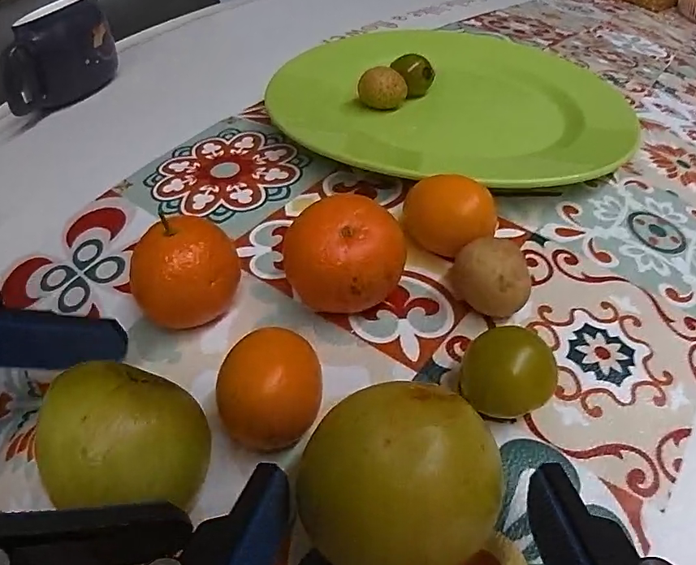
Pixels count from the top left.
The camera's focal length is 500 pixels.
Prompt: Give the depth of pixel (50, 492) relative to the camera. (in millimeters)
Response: 102

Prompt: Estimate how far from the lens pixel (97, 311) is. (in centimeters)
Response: 18.8

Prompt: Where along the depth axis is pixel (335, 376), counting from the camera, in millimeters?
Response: 161

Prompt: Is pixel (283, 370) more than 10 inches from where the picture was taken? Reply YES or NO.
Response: NO

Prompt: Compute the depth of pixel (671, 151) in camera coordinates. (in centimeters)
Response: 26.7

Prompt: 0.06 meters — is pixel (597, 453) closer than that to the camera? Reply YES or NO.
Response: NO

